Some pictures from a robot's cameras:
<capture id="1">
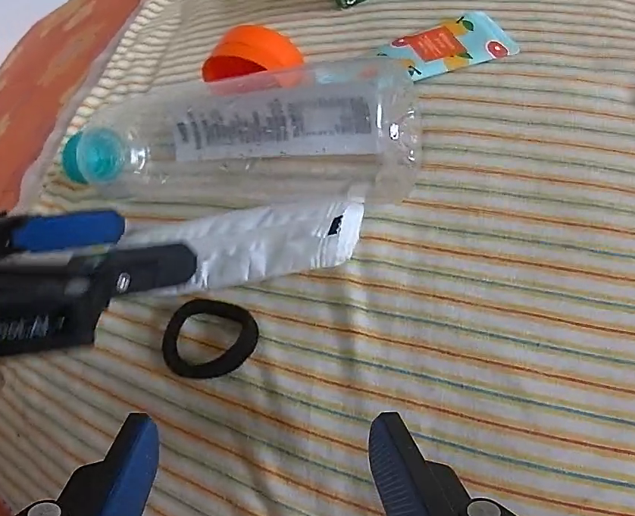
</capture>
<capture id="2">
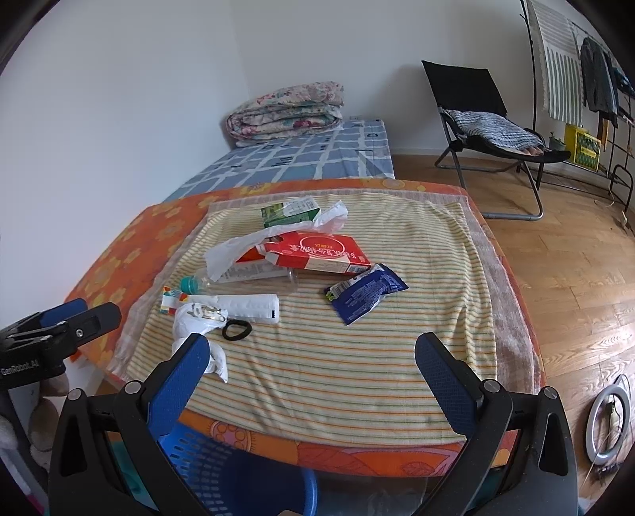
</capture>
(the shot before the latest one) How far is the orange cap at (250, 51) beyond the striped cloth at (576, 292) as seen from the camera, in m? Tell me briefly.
Around 0.057 metres, I think.
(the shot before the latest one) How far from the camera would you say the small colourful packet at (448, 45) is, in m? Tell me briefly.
I'd say 0.199 metres.
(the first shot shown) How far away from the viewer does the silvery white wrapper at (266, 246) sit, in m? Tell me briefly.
The depth is 0.163 metres.
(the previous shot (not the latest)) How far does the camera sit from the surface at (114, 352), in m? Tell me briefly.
0.198 metres or so.
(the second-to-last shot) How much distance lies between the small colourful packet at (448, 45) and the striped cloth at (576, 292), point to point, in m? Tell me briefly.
0.128 metres or so.
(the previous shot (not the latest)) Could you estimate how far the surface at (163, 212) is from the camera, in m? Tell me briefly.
About 0.227 metres from the camera.
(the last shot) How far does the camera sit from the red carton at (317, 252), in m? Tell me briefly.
The depth is 0.315 metres.
